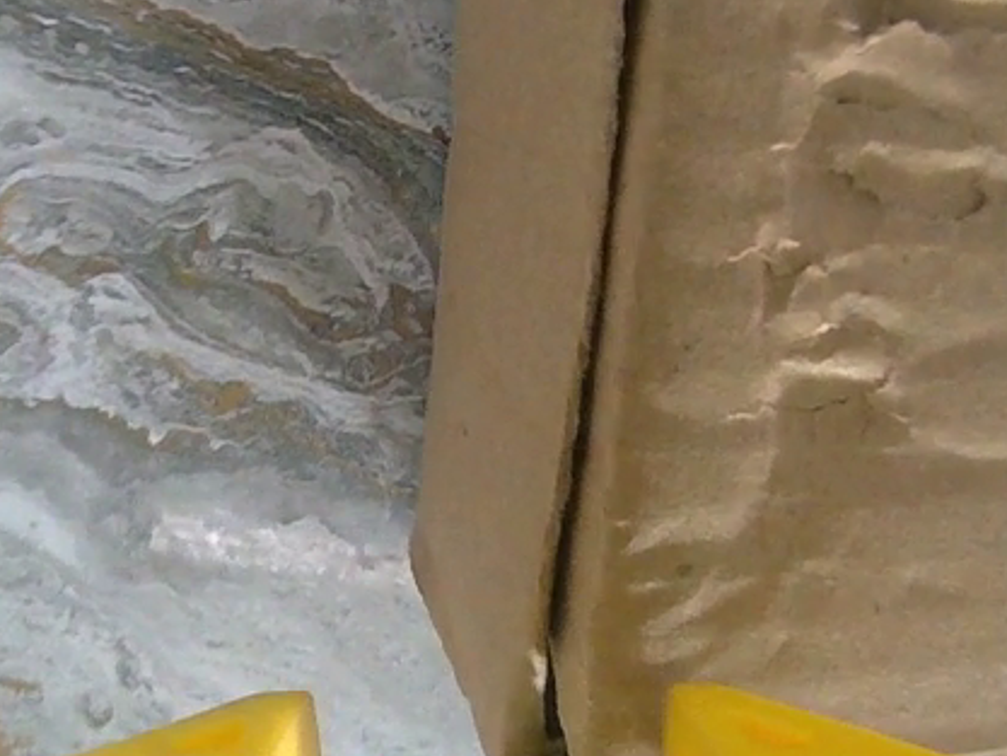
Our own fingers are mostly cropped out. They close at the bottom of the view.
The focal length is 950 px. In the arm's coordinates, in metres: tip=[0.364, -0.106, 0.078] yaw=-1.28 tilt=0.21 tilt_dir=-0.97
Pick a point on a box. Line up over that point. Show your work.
Box: pixel (834, 394)
Going straight down, the gripper lands at: (434, 560)
Gap right in the picture ≈ 0.040 m
Gap up in the picture ≈ 0.029 m
Picture right, in the arm's axes = (cos(yaw), sin(yaw)) = (cos(-1.28), sin(-1.28)) = (0.287, -0.958)
Picture up, in the arm's axes = (-sin(yaw), cos(yaw)) = (0.958, 0.287)
Move = gap right × picture right + gap up × picture up = 0.040 × (0.287, -0.958) + 0.029 × (0.958, 0.287) = (0.039, -0.030) m
Target = tip + move = (0.364, -0.106) + (0.039, -0.030) = (0.403, -0.136) m
Distance to move = √(0.039² + (-0.030)²) = 0.049 m
Lined up already (within 0.02 m)? 0.049 ≥ 0.02, so no
